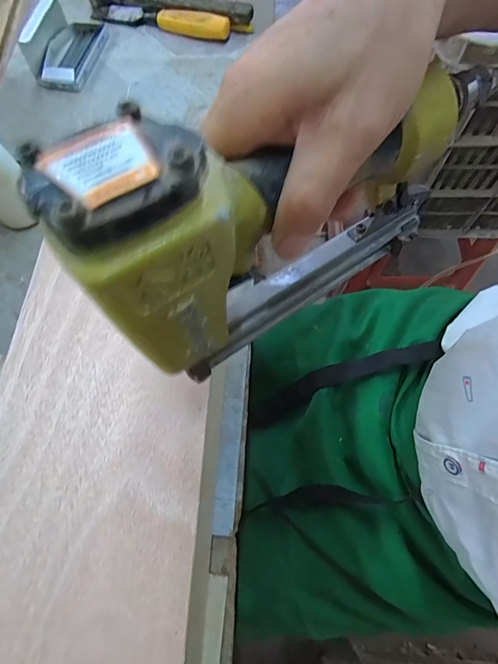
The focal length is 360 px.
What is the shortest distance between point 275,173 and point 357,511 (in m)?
0.318

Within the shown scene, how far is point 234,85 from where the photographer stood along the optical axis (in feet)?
0.426

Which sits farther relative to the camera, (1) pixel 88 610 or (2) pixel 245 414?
(2) pixel 245 414

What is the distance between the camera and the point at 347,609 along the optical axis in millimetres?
353

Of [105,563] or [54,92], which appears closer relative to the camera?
[105,563]

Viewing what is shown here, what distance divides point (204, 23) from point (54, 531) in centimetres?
64.9

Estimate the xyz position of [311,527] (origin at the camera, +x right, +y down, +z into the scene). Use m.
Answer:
(0.061, 0.192, 0.352)

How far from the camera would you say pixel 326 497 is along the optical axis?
354 mm

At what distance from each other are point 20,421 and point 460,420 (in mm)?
310

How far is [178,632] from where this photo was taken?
21.4 cm

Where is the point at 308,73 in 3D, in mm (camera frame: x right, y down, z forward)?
(20, -89, 125)

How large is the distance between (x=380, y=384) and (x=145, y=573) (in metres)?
0.262

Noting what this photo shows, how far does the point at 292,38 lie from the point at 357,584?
0.407 metres

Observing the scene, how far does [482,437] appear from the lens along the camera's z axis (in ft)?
0.722

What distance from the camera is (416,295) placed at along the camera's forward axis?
1.424 feet

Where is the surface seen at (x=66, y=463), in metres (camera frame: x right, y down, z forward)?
(-0.130, 0.094, 0.253)

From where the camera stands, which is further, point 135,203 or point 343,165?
point 343,165

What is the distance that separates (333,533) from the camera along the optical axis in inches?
13.45

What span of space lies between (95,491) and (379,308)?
13.80 inches

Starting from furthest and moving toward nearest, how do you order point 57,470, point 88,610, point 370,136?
point 57,470 > point 88,610 > point 370,136

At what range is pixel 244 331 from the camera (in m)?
0.236

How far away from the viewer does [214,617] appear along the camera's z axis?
11.47 inches

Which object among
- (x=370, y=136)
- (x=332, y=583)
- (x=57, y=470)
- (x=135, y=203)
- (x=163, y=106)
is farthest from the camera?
(x=163, y=106)
